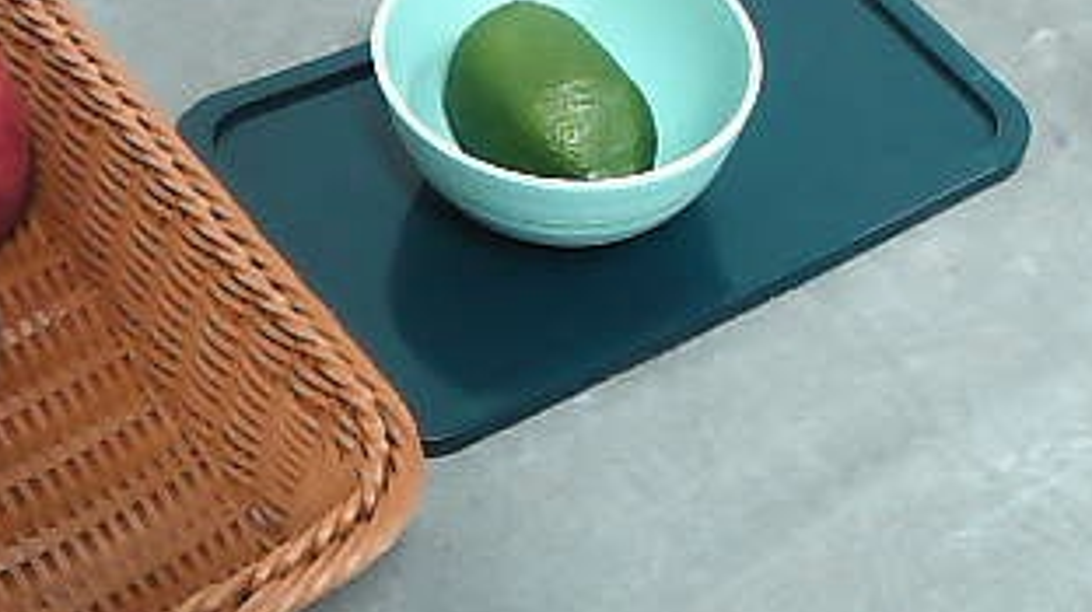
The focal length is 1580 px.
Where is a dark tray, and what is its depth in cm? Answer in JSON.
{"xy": [883, 117], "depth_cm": 57.0}
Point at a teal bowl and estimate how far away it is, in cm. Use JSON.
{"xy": [694, 43], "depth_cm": 52.5}
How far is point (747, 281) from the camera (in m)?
0.519
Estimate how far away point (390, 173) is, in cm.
53.4
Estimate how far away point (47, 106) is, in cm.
47.8
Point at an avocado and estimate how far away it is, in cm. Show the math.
Location: (554, 92)
Endpoints: (451, 72), (650, 112)
Apparent span = sqrt((650 - 451)^2 + (112 - 72)^2) = 203 px
Actual span: about 6.6 cm
Distance from the camera = focal length * actual span / apparent span = 1580 * 6.6 / 203 = 51.4 cm
